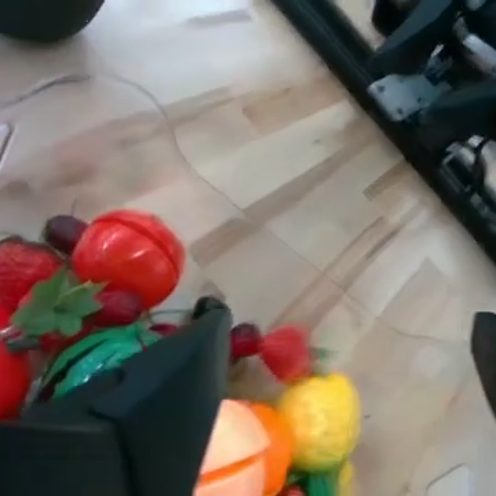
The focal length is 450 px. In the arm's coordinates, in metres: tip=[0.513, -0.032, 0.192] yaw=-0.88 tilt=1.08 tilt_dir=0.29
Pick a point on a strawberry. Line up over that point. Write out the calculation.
Strawberry: at (17, 266)
Going straight down, the gripper lands at: (133, 449)
Gap right in the picture ≈ -0.078 m
Gap up in the picture ≈ 0.064 m
Picture right, in the arm's axes = (cos(yaw), sin(yaw)) = (cos(-0.88), sin(-0.88)) = (0.637, -0.771)
Picture up, in the arm's axes = (-sin(yaw), cos(yaw)) = (0.771, 0.637)
Move = gap right × picture right + gap up × picture up = -0.078 × (0.637, -0.771) + 0.064 × (0.771, 0.637) = (0.000, 0.101) m
New position = tip + move = (0.513, -0.032) + (0.000, 0.101) = (0.513, 0.069) m
Length of the move = √(0.000² + 0.101²) = 0.101 m
Lined up before moving (within 0.02 m)? 0.101 ≥ 0.02, so no
